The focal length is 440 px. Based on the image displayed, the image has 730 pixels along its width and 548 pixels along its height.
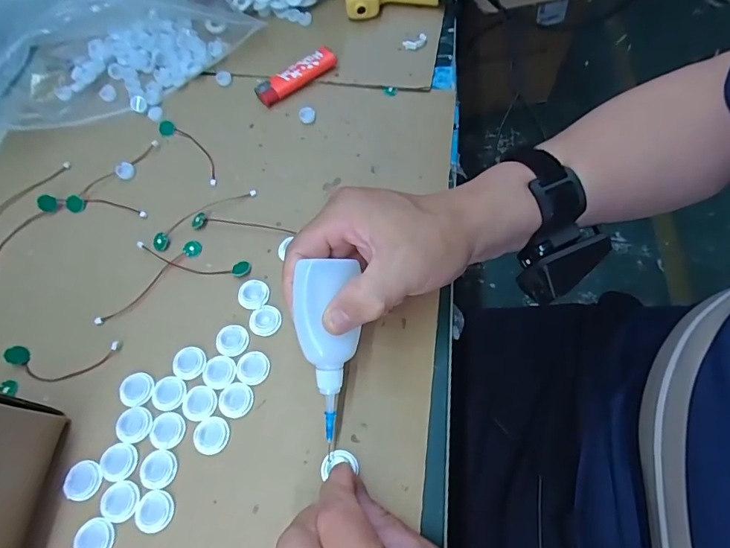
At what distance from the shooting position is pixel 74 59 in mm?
428

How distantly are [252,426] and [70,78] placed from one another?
38.2 centimetres

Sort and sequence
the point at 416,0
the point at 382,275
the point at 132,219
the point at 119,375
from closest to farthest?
the point at 382,275 < the point at 119,375 < the point at 132,219 < the point at 416,0

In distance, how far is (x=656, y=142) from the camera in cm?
30.0

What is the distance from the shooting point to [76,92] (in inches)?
16.45

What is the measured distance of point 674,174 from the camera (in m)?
0.311

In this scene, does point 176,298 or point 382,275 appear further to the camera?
point 176,298

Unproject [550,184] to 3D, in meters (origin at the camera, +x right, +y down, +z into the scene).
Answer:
(0.122, -0.059, 0.287)

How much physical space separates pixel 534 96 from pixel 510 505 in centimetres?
122.4

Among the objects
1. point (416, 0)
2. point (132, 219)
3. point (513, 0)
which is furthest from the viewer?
point (513, 0)

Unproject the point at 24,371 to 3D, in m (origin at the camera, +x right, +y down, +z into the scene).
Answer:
(-0.243, 0.070, 0.310)

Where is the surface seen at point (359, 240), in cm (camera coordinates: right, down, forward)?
(-0.4, -2.0, 26.0)

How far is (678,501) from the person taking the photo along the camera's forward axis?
26.0cm

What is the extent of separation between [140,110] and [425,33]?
285mm

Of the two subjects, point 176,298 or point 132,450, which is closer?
point 132,450

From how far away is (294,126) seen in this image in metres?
0.393

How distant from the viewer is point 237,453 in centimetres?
28.2

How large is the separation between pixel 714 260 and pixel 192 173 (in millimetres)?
1237

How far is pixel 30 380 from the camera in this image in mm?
308

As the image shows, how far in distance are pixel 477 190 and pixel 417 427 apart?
16.0cm

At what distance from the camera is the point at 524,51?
118.9 centimetres

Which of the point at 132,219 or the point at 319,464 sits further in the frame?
the point at 132,219
